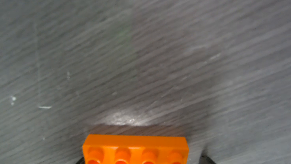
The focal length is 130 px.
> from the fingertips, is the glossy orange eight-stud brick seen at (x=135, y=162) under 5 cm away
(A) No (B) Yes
B
